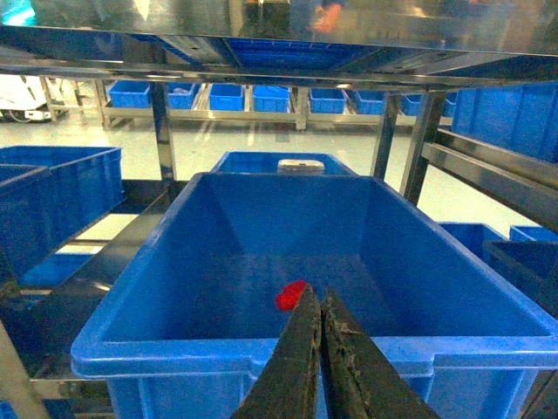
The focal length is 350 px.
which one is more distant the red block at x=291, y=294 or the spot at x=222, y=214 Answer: The spot at x=222, y=214
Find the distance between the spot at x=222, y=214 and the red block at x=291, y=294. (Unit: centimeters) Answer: 23.6 cm
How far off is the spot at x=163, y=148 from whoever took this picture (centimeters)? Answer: 103.2 cm
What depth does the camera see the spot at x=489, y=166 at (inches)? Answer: 30.1 in
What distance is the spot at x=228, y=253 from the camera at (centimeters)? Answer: 71.3 cm
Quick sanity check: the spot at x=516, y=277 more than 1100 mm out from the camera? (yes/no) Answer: No
